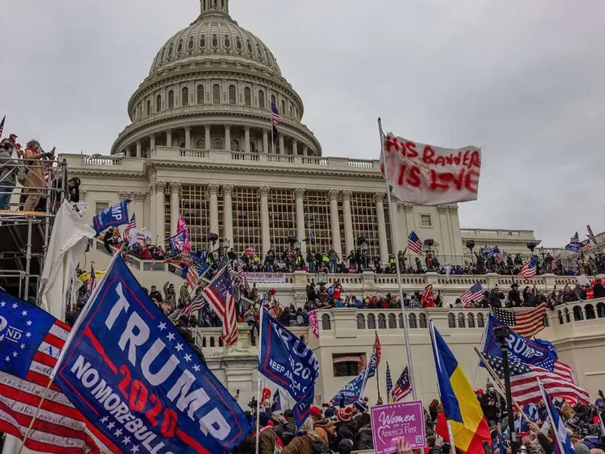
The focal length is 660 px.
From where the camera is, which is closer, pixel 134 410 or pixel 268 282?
pixel 134 410

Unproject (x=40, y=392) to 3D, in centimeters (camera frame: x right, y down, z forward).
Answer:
(-235, 148, 592)

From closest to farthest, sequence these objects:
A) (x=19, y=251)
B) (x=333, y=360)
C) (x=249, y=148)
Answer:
(x=19, y=251) → (x=333, y=360) → (x=249, y=148)

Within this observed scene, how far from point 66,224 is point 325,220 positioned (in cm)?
4581

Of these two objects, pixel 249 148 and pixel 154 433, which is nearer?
pixel 154 433

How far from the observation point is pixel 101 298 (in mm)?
5253

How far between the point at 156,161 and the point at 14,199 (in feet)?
59.3

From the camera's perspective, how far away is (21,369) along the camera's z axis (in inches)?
227

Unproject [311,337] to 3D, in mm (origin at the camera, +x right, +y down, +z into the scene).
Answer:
(366, 4492, 26783)

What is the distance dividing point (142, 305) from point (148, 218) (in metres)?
48.8

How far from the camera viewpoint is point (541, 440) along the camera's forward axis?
9.80m

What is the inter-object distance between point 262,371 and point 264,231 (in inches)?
1674

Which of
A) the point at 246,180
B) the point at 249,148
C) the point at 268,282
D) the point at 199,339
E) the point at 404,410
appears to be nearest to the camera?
the point at 404,410

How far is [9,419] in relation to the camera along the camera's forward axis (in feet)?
18.7

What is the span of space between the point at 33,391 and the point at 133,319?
133 cm

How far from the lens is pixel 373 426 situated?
9019 mm

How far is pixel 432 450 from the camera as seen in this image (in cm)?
1017

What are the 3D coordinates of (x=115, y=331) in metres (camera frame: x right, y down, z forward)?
(-1.49, 0.84, 5.29)

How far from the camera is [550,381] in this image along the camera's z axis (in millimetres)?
12616

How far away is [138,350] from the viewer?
538cm

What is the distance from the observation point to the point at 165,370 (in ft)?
17.8

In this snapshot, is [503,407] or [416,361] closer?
[503,407]

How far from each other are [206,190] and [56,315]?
4442cm
